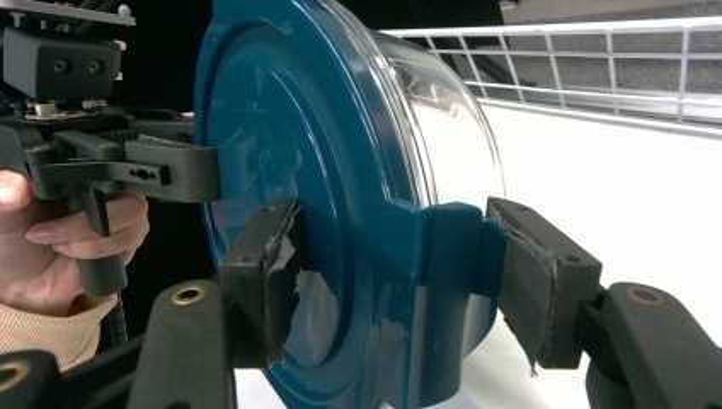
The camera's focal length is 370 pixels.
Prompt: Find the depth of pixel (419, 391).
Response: 7.7cm

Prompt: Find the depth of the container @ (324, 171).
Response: 8.6cm

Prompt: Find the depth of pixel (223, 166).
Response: 16.6cm

